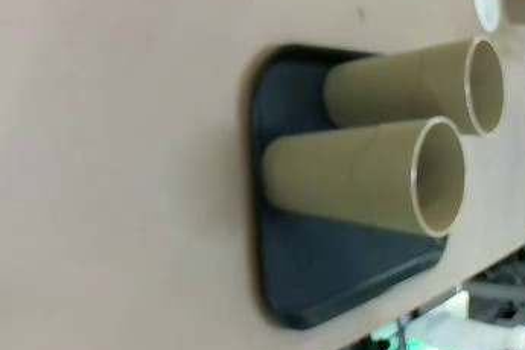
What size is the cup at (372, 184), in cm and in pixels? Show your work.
Real size: about 16.4 cm
Opposite edges: (268, 198), (464, 173)
Size in pixels = sqrt((464 - 268)^2 + (198 - 173)^2) = 198 px
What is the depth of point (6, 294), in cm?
30.4
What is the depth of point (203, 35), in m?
0.421
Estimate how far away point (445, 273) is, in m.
0.748
